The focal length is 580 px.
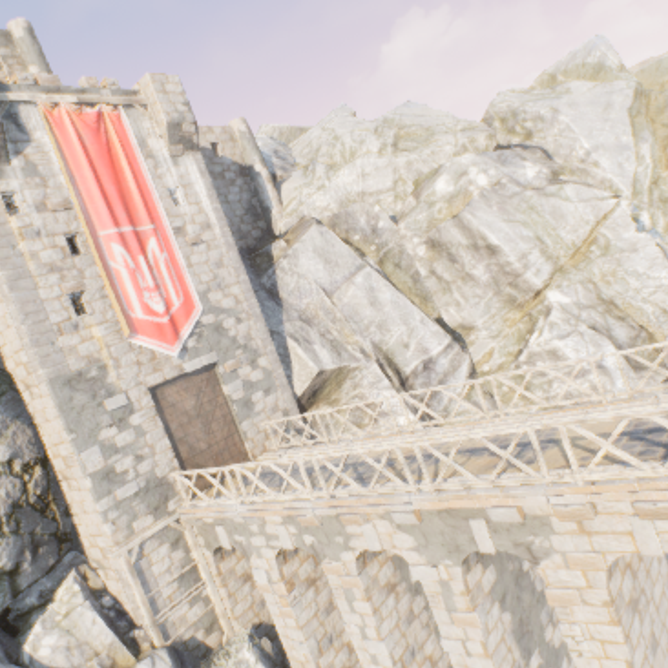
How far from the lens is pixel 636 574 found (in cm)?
1218

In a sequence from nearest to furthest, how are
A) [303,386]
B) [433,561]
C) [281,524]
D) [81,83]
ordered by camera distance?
[433,561], [281,524], [81,83], [303,386]

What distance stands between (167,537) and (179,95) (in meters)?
16.1

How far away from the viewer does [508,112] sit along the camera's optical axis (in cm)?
3154

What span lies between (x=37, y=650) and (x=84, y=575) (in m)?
2.61

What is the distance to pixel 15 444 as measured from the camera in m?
16.8

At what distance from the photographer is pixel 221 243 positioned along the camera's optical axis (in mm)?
22743

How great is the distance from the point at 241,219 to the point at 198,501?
14.9 m

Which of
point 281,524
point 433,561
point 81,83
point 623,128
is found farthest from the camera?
point 623,128

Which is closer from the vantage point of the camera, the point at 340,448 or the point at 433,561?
the point at 433,561

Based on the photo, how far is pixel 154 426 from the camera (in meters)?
18.7

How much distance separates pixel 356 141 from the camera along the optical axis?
104ft

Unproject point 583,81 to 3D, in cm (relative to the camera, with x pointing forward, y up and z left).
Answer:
(3019, 1271, -1248)

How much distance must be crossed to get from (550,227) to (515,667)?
19469 mm

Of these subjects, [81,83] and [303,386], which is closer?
[81,83]

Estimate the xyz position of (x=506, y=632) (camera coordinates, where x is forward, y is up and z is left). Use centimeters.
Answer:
(1361, -694, -398)

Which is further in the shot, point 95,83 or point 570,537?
point 95,83

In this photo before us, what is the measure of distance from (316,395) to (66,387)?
10765 mm

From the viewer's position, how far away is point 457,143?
31.4 metres

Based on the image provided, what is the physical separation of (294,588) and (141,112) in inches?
678

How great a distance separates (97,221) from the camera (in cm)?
1872

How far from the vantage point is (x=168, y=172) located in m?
21.6

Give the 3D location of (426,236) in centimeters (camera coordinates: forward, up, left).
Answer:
(2943, 485, -453)
